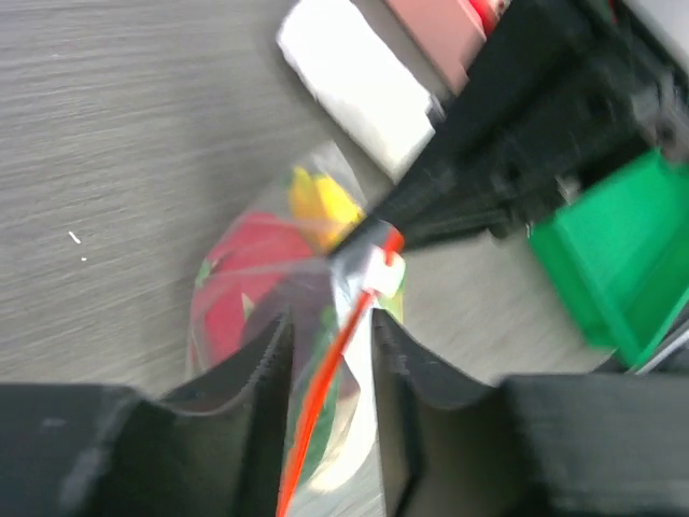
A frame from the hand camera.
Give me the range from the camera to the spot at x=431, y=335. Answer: 439 mm
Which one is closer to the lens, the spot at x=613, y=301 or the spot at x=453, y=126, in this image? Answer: the spot at x=453, y=126
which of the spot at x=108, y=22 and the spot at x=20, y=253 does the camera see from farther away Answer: the spot at x=108, y=22
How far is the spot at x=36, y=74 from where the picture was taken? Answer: 322 mm
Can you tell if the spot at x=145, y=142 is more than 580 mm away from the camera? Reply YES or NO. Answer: NO
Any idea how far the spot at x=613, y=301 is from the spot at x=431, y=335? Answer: 304 mm
